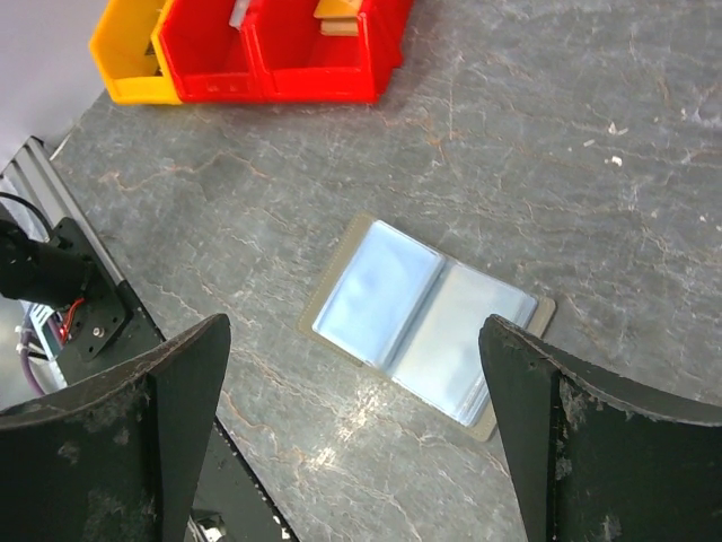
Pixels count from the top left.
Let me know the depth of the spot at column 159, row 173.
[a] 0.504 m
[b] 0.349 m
a
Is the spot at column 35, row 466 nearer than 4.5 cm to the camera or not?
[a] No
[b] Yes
a
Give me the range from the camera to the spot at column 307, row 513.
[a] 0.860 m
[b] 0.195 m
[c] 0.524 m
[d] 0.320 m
d
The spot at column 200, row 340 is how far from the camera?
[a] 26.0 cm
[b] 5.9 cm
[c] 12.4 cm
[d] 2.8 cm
c
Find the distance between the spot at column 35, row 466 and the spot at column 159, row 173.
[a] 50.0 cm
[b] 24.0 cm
a
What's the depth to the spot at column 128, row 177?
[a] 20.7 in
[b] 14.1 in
a
